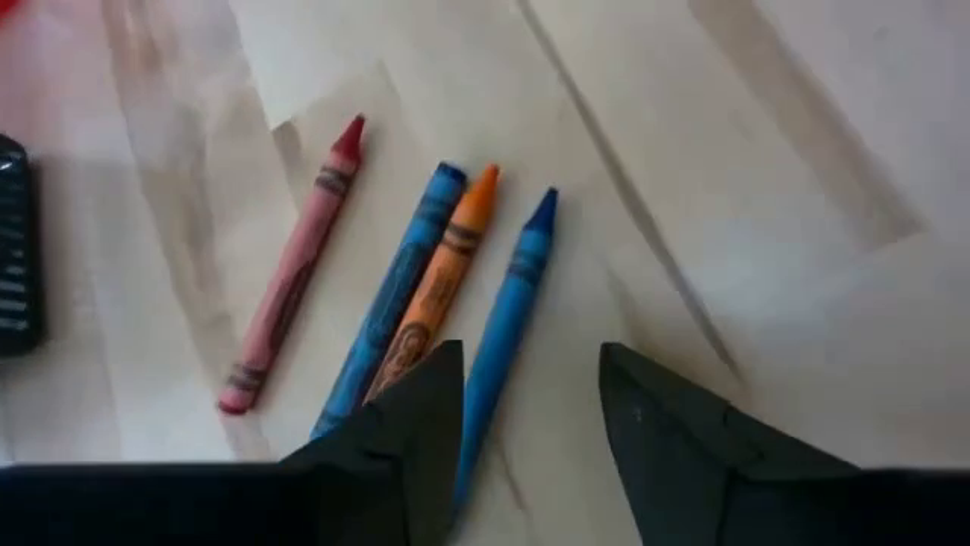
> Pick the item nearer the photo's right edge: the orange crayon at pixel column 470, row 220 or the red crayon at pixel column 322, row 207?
The orange crayon.
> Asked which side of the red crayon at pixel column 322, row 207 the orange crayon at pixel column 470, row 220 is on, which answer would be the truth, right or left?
Right.
